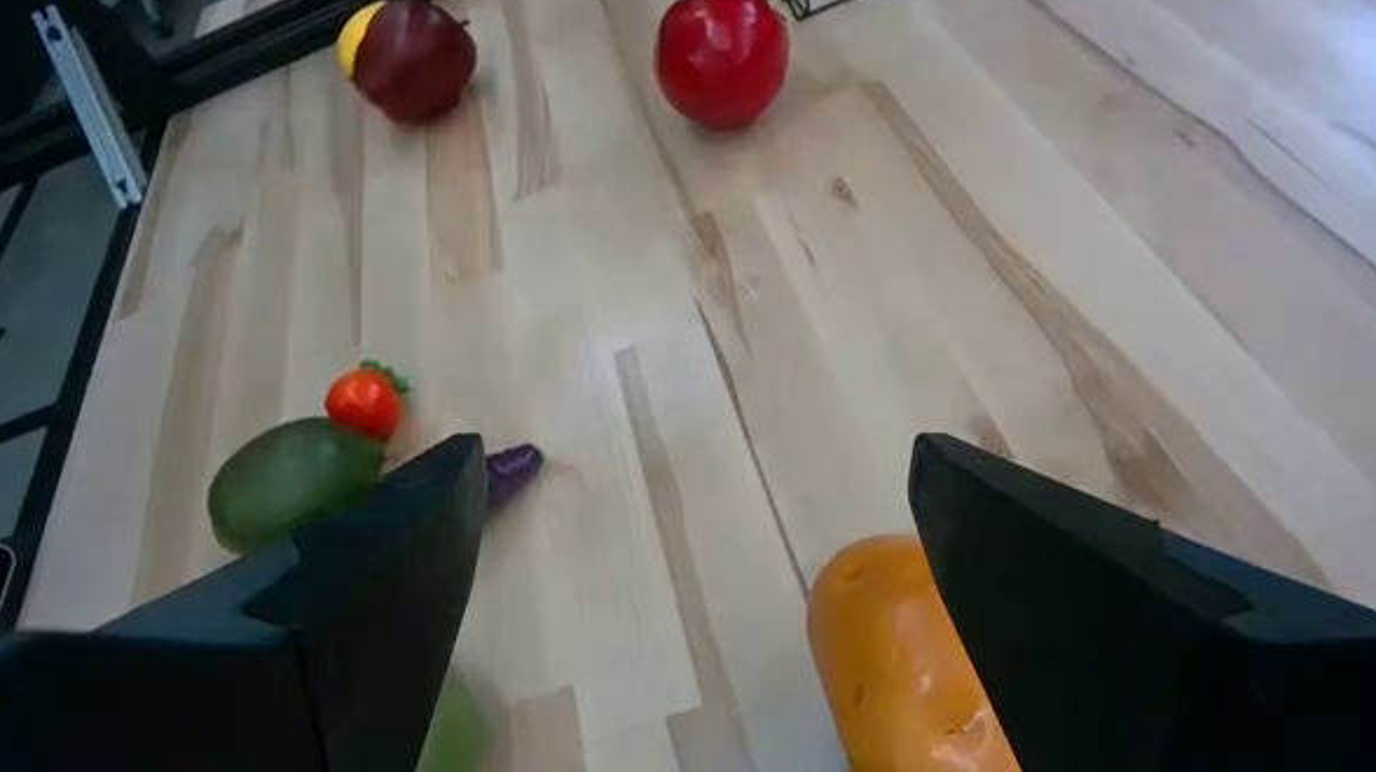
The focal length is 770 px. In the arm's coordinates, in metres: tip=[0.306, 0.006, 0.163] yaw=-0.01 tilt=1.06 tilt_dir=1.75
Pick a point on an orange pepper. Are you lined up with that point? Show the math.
Orange pepper: at (906, 656)
Where the gripper would land if it went straight down: (838, 690)
Offset right in the picture: about 0.020 m
Offset up in the picture: about 0.005 m
Picture right, in the arm's axes = (cos(yaw), sin(yaw)) = (cos(-0.01), sin(-0.01)) = (1.000, -0.010)
Picture up, in the arm's axes = (-sin(yaw), cos(yaw)) = (0.010, 1.000)
Move = offset right * picture right + offset up * picture up = 0.020 * (1.000, -0.010) + 0.005 * (0.010, 1.000) = (0.020, 0.005) m
New position = tip + move = (0.306, 0.006) + (0.020, 0.005) = (0.326, 0.011) m
Length of the move = sqrt(0.020^2 + 0.005^2) = 0.021 m
Lined up (within 0.02 m)? 0.021 >= 0.02, so no
